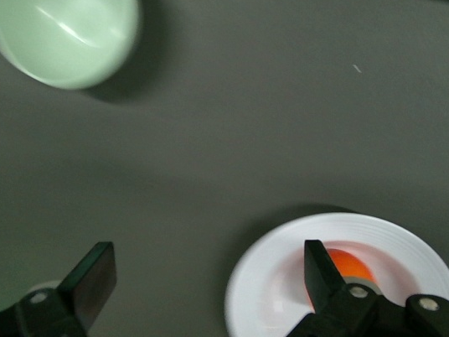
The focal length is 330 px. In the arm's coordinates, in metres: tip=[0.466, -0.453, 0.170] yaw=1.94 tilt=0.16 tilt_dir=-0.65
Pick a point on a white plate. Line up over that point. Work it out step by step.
White plate: pixel (266, 301)
Where the gripper would land: (244, 170)
Offset right in the image ≈ 0.023 m
Offset up in the image ≈ -0.135 m
Image right, in the arm's axes = (cos(yaw), sin(yaw)) = (cos(1.94), sin(1.94)) = (-0.361, 0.933)
Image up, in the arm's axes = (-sin(yaw), cos(yaw)) = (-0.933, -0.361)
Move = offset right × image right + offset up × image up = 0.023 × (-0.361, 0.933) + (-0.135) × (-0.933, -0.361) = (0.118, 0.070) m
New position = tip + move = (0.466, -0.453) + (0.118, 0.070) = (0.584, -0.383) m
Distance to move = √(0.118² + 0.070²) = 0.137 m
Already lined up (within 0.02 m)? 0.137 ≥ 0.02, so no
